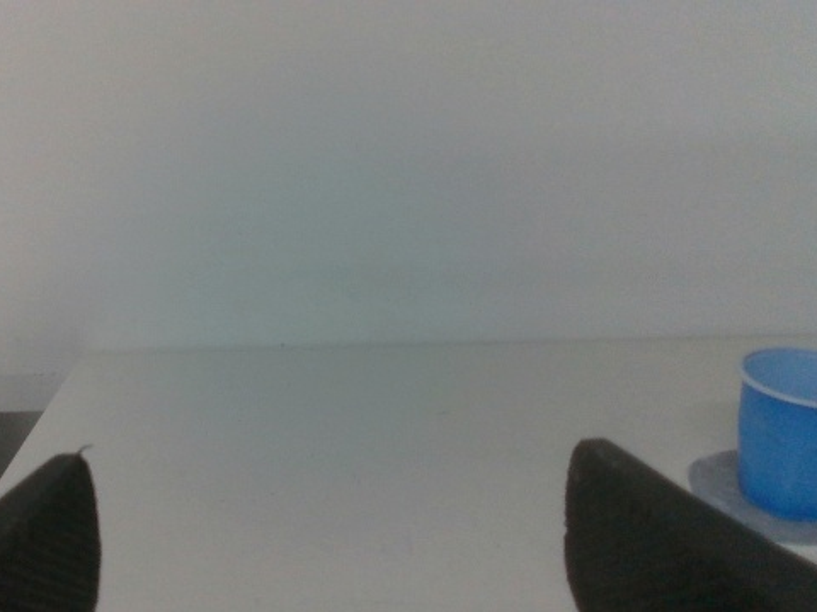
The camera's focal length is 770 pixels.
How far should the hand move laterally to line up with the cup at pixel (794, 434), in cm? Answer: 24.2 cm to the right.
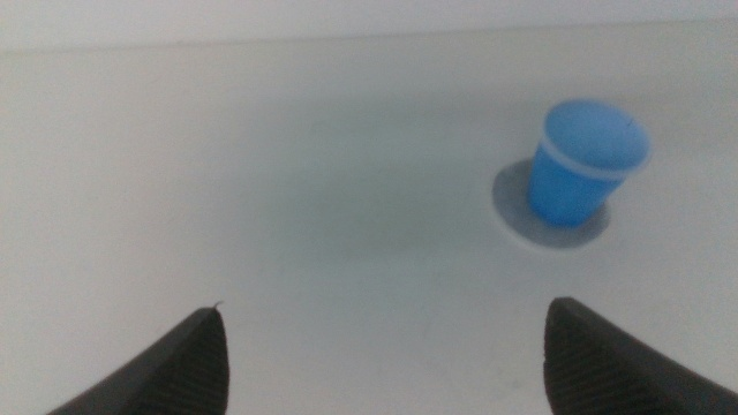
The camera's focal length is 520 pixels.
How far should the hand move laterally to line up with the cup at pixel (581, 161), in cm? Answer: 13.5 cm to the right.
